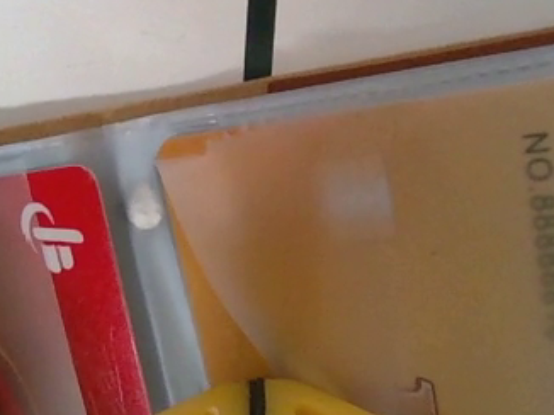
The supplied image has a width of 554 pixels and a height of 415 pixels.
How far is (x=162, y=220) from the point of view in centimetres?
8.9

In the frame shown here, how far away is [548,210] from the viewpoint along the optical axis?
8.0 cm

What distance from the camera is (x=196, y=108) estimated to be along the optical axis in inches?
3.64

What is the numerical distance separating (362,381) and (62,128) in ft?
0.181

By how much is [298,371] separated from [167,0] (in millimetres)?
53

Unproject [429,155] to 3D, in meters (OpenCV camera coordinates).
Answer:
(0.018, -0.006, 0.081)

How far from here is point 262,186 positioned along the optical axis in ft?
0.277

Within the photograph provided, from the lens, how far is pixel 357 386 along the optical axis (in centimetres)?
8.8

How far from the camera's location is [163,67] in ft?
0.308

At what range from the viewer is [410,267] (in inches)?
3.29

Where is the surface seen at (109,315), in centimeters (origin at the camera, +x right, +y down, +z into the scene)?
(-2.3, 1.5, 9.2)

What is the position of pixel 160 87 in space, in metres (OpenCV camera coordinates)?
(-0.017, -0.017, 0.095)

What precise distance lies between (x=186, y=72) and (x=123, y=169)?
16mm

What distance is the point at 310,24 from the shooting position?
0.089 m

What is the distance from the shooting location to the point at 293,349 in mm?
89

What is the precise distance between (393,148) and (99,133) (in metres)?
0.041

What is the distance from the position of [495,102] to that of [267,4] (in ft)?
0.106

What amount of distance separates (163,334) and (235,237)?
0.018 m
